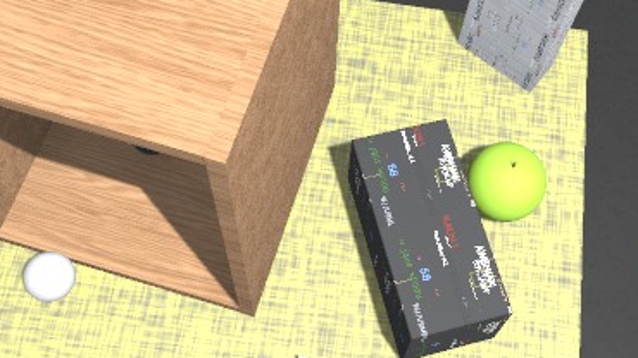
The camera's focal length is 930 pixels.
The distance between the lens and the ball at (49, 276) is 79 cm.
From the camera's viewpoint, the closer of the box at (426, 240) and the surface at (604, 222) is the box at (426, 240).
The surface at (93, 12) appears at a camera distance of 56 cm.
